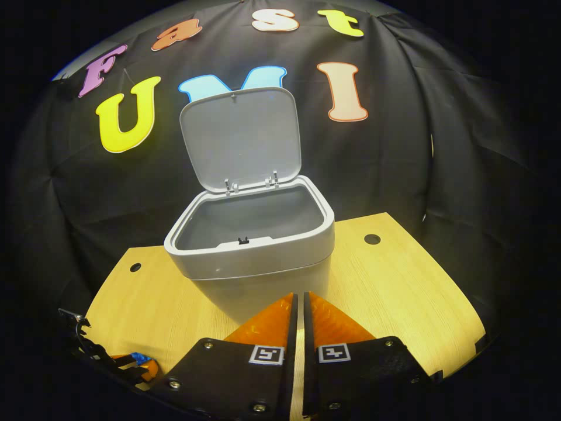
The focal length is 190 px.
Query: From where this photo was taken, how far away is the grey plastic desktop garbage bin at (258, 257)? Report lengths in centimeters. Answer in JSON.
Result: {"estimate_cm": 17.3}
Query: Distance of the spot at (414, 242) from the lens? Report lengths in centimeters. Answer in JSON.
Result: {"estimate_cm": 48.5}
Query: The spot at (239, 88) and the spot at (175, 204): which one is nearer to the camera? Answer in JSON.
Result: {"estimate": "spot at (239, 88)"}
Query: What's the distance to the spot at (249, 227) from the camera position? Report lengths in centimeters. Answer in JSON.
Result: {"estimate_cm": 37.8}
Query: What's the camera depth reading for the spot at (435, 199)? Report lengths in centimeters. Answer in JSON.
Result: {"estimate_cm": 62.0}
Query: what depth is the spot at (149, 220) at
Report lengths in centimeters. Answer in JSON.
Result: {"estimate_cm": 59.4}
Query: Range to the spot at (460, 229)? Report lengths in centimeters. Answer in JSON.
Result: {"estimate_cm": 52.5}
Query: What is the true 3D distance from the spot at (414, 242) to the grey plastic desktop garbage bin at (258, 257)? Report lengths in centimeters. Answer in JSON.
Result: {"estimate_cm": 55.5}
